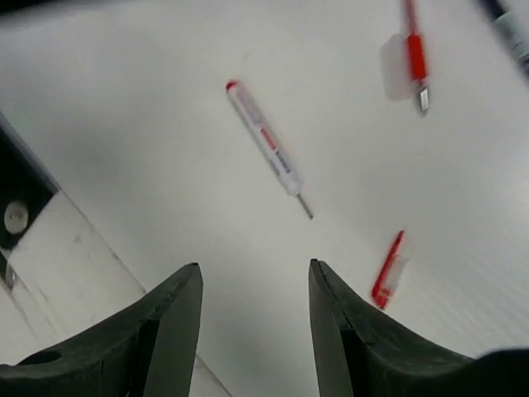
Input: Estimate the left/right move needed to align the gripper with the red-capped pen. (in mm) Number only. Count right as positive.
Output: 101
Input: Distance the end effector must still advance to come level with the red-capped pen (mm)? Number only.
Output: 189
